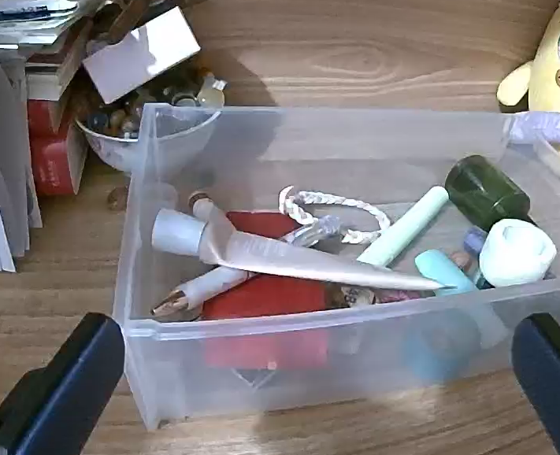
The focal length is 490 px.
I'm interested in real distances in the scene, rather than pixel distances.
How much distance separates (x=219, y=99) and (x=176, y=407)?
0.215 metres

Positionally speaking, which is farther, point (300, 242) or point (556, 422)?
point (300, 242)

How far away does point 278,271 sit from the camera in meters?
0.222

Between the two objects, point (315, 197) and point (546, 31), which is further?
point (546, 31)

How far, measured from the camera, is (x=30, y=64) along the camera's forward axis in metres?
0.240

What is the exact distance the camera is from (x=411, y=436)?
21.1 centimetres

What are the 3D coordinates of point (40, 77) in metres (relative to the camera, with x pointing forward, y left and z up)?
(0.253, 0.144, 0.085)

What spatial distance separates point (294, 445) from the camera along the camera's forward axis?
206 mm

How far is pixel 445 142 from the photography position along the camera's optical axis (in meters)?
0.320

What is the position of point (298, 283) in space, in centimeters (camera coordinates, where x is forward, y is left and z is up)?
(23.1, -0.8, -2.7)

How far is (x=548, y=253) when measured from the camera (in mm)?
234

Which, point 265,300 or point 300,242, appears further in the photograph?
point 300,242

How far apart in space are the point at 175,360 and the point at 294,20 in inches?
11.72

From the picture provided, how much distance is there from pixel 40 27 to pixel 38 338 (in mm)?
163

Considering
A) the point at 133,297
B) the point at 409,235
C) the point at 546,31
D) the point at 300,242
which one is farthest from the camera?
the point at 546,31

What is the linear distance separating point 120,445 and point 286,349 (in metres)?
0.095

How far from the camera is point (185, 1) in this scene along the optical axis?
1.005 feet

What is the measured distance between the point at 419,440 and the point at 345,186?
0.592 ft

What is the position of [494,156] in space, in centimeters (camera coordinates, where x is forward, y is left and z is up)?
(33.5, -16.0, 5.2)

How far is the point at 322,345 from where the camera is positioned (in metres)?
0.180

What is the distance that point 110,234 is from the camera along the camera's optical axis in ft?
0.993

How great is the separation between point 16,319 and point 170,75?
0.665 ft

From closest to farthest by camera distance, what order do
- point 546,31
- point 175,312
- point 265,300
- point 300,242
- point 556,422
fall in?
point 556,422 → point 175,312 → point 265,300 → point 300,242 → point 546,31
